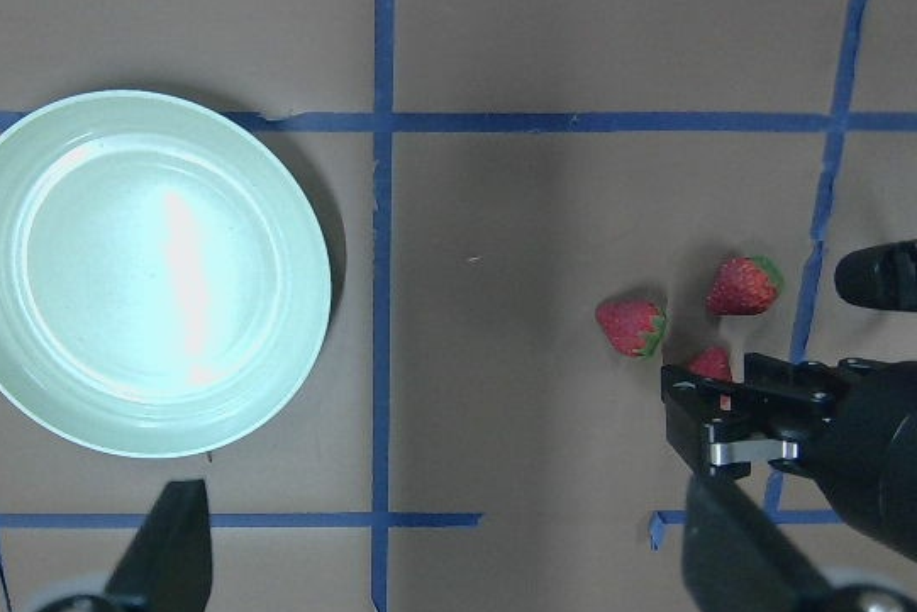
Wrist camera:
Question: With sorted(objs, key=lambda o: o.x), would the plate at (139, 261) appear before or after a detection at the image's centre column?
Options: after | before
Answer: before

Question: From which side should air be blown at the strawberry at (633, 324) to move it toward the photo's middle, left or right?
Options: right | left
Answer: right

